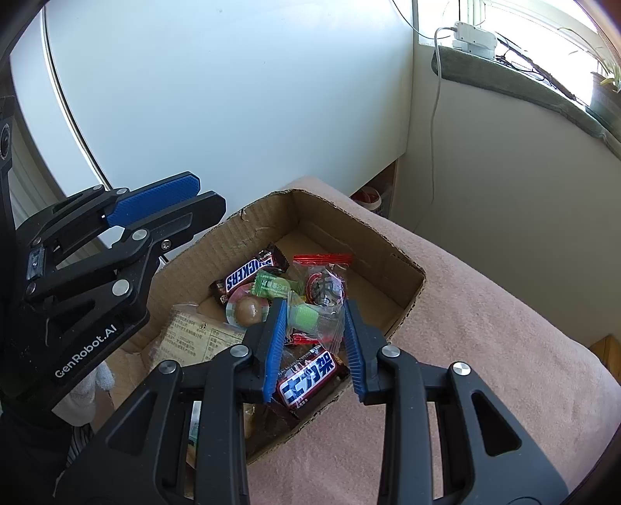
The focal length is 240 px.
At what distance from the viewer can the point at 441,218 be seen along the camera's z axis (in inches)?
24.05

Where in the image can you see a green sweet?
(311,317)

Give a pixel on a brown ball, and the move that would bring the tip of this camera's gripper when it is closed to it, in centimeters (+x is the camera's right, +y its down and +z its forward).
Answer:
(248, 309), offset (-5.6, 1.9, 6.9)

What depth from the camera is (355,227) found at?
0.202 meters

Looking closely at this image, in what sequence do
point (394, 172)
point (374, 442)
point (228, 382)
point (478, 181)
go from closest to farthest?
point (228, 382) → point (374, 442) → point (478, 181) → point (394, 172)

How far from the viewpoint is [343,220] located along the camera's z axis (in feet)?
0.692

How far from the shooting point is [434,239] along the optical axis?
670mm

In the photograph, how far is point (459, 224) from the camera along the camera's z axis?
571mm

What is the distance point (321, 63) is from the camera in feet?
0.864

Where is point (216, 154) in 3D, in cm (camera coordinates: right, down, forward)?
(-10.7, -10.2, 24.1)

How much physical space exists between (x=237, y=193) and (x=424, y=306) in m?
0.253

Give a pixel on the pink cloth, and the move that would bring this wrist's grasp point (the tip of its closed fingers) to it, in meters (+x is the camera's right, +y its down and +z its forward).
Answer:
(484, 350), offset (0.159, 0.061, 0.034)

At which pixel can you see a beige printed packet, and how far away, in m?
[193,335], 0.160 m

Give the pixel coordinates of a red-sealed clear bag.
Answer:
(325,289)

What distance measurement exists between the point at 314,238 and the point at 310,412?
0.577ft

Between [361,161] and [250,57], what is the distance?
322 mm

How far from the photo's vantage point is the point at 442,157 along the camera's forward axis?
504mm

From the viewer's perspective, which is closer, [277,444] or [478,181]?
[277,444]

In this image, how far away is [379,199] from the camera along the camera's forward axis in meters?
0.643

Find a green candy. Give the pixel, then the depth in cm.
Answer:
(272,287), 21.1 cm

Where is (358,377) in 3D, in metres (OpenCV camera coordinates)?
(0.016, 0.045, 0.072)

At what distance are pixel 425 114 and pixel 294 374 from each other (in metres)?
0.595

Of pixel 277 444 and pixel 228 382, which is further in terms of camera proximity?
pixel 277 444
